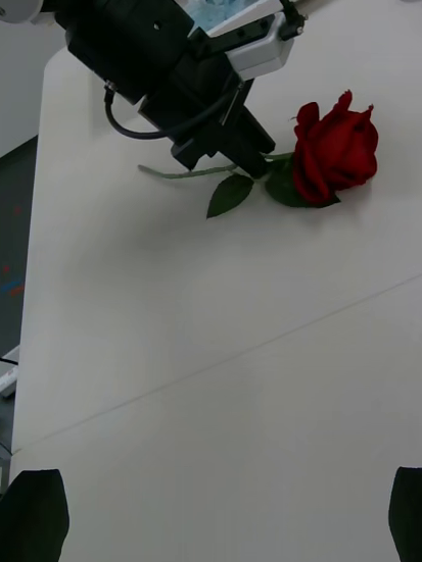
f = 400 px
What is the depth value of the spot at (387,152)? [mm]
Around 364 millimetres.
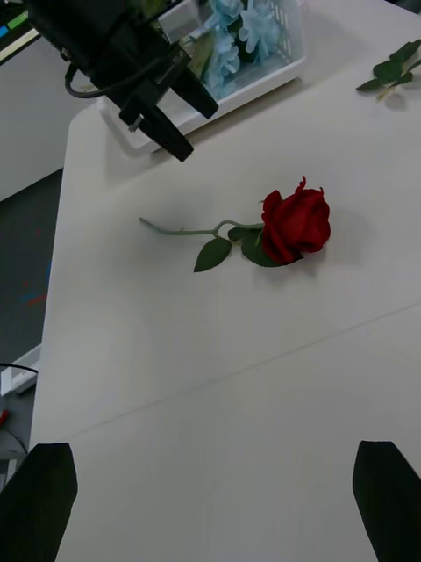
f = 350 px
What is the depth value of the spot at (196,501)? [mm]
Around 295 millimetres.
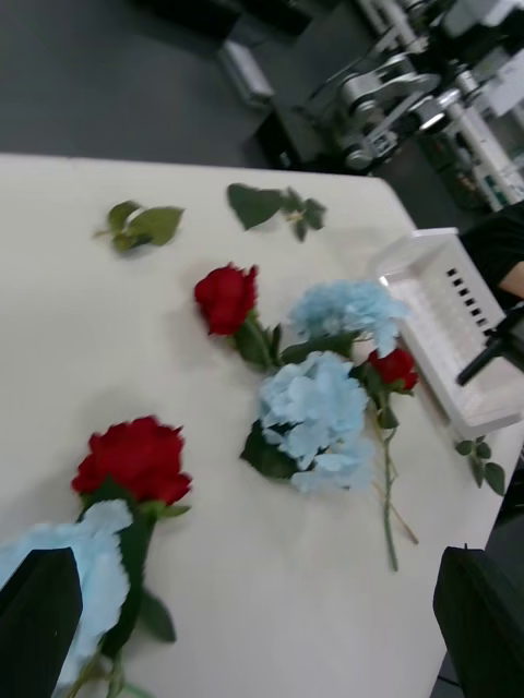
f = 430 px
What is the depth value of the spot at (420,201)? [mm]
Around 3840 millimetres.
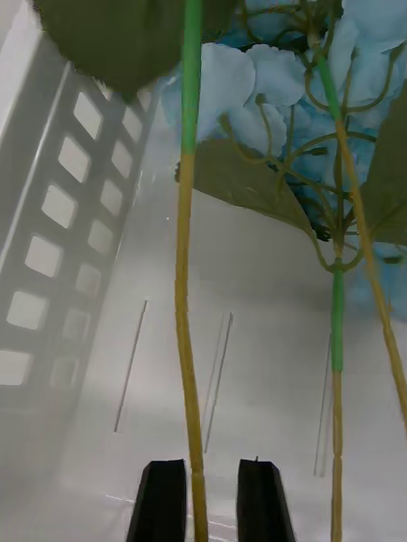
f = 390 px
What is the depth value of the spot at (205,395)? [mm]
Around 209 millimetres.
